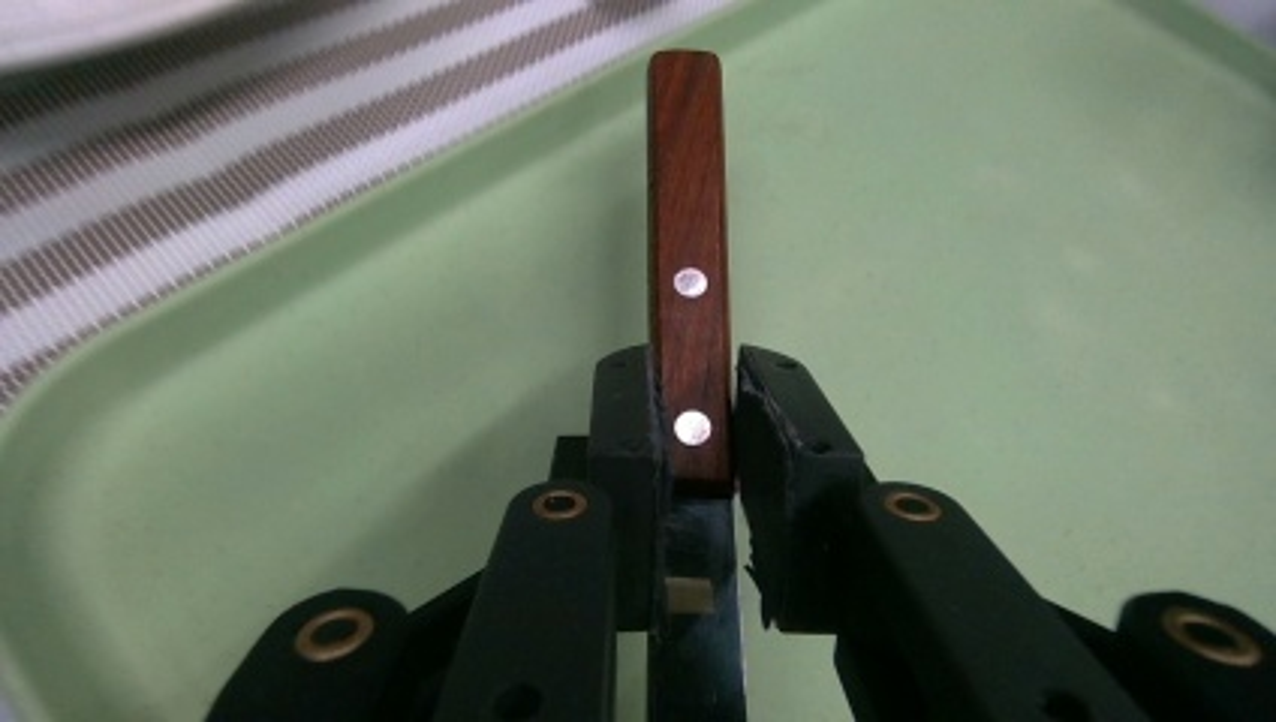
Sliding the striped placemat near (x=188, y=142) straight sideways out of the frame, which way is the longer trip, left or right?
right
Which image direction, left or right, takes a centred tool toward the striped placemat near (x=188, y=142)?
left
